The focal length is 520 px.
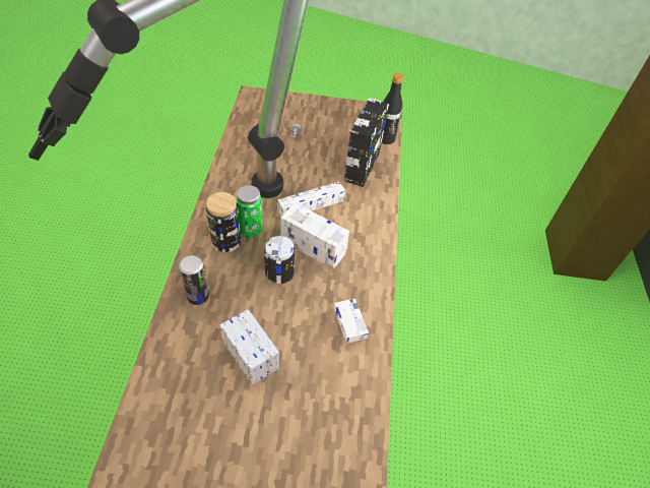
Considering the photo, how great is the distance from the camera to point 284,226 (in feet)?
4.388

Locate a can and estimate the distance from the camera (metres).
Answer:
(194, 280), 1.169 metres

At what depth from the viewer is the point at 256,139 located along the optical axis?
4.453ft

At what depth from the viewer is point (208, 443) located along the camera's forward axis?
1051 millimetres

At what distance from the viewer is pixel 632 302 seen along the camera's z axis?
235.5 cm

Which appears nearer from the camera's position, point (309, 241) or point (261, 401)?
point (261, 401)

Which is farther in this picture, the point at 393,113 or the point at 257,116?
the point at 257,116

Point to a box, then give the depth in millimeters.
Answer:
(366, 141), 1412 millimeters

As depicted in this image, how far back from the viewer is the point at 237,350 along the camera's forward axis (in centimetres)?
110.1

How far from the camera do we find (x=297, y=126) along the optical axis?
165.3cm

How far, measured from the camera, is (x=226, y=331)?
112.7 cm

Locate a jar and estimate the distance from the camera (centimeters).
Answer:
[279, 259], 122.7 centimeters

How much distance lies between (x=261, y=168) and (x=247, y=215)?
0.173m

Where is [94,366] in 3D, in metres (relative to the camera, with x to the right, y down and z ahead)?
(-0.884, 0.470, 2.006)

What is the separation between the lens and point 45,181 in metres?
2.599

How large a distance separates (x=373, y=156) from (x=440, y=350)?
0.982 meters

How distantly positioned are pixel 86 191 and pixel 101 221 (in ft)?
0.727

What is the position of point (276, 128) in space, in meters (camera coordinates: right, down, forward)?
(-0.123, -0.294, 1.333)

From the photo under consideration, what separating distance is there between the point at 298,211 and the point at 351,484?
0.647 metres

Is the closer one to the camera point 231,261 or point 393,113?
point 231,261
